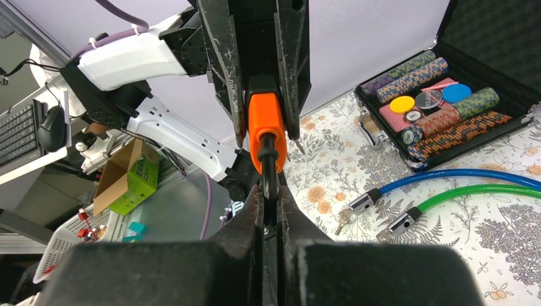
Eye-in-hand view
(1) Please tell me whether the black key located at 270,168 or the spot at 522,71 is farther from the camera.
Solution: the spot at 522,71
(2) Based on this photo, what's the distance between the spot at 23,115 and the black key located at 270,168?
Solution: roughly 833 mm
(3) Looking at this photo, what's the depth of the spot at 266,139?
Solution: roughly 138 mm
